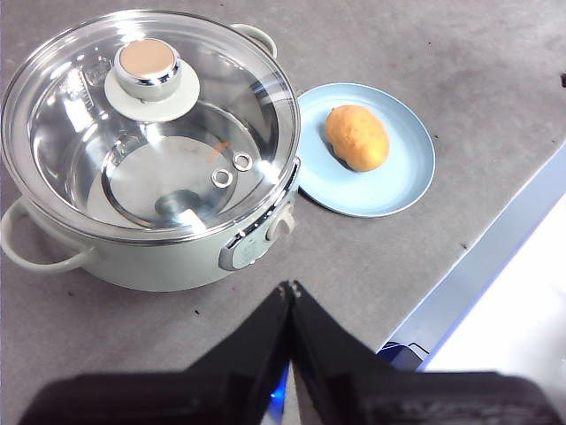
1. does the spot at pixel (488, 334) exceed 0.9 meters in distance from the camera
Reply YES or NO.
NO
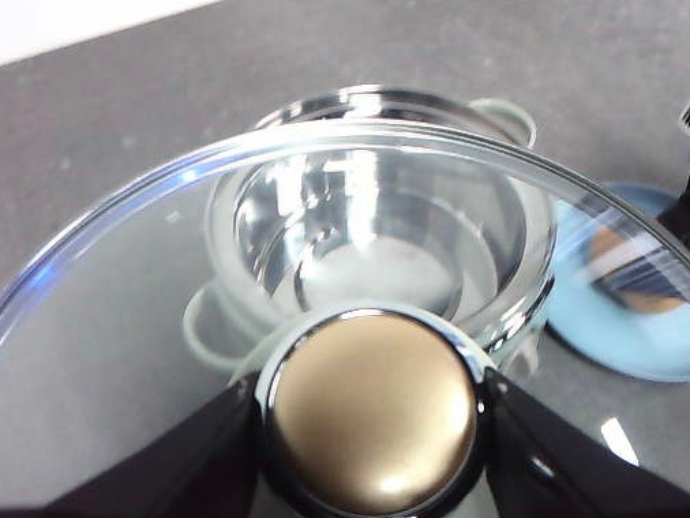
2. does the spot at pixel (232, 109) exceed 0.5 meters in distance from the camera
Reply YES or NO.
YES
